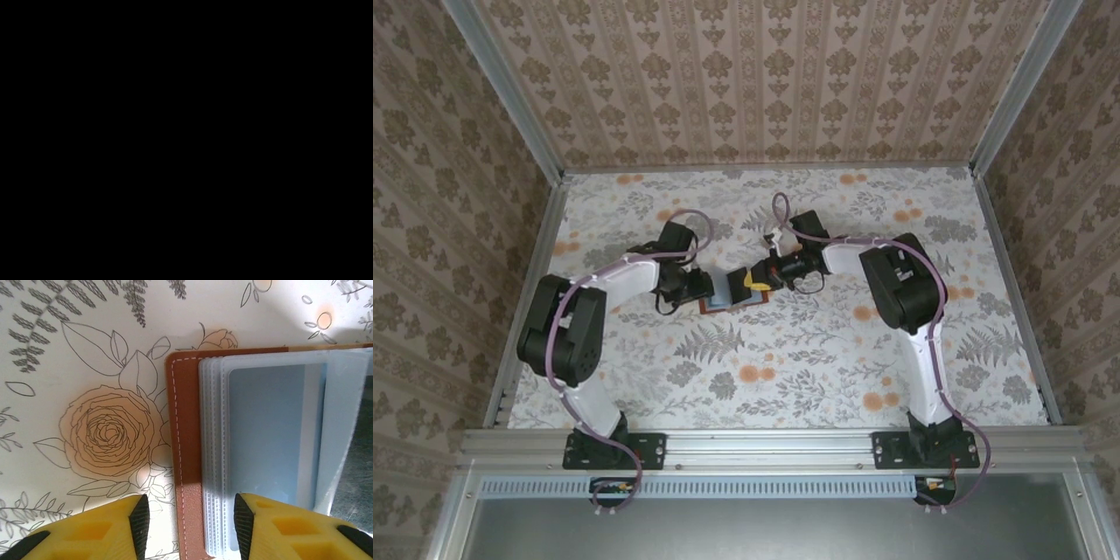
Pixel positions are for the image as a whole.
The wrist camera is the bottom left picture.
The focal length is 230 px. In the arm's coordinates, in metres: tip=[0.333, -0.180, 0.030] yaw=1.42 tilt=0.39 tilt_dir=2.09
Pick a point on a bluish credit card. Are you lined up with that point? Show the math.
Bluish credit card: pixel (268, 431)
Going straight down, the gripper lands at: (183, 487)
Error right in the picture: about 0.041 m
Error up in the picture: about 0.024 m
Picture right, in the arm's axes = (cos(yaw), sin(yaw)) = (cos(1.42), sin(1.42)) = (0.150, 0.989)
Picture up, in the arm's axes = (-sin(yaw), cos(yaw)) = (-0.989, 0.150)
Move = error right * picture right + error up * picture up = 0.041 * (0.150, 0.989) + 0.024 * (-0.989, 0.150) = (-0.018, 0.044) m
New position = tip + move = (0.333, -0.180) + (-0.018, 0.044) = (0.315, -0.136) m
Distance to move = sqrt((-0.018)^2 + 0.044^2) = 0.048 m
Lined up (within 0.02 m)? 0.048 >= 0.02, so no
